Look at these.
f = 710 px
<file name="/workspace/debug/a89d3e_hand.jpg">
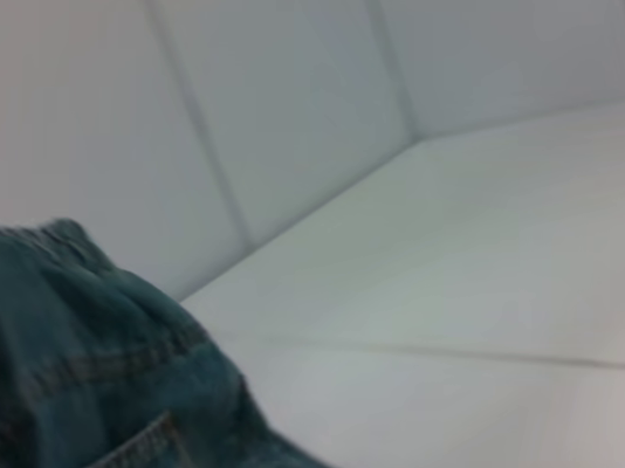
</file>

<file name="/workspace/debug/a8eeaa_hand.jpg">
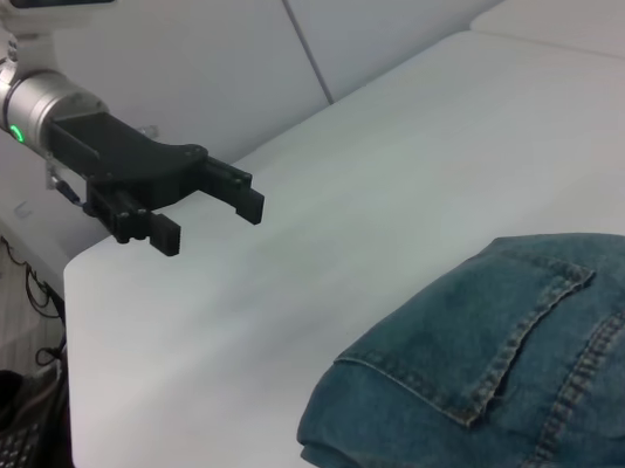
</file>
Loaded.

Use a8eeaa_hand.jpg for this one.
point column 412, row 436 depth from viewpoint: 0.408 metres
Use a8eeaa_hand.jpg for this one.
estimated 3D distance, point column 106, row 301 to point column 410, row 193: 0.352 metres
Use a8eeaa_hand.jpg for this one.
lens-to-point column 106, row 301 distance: 0.774 metres
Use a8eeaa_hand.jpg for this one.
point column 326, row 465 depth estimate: 0.429 metres
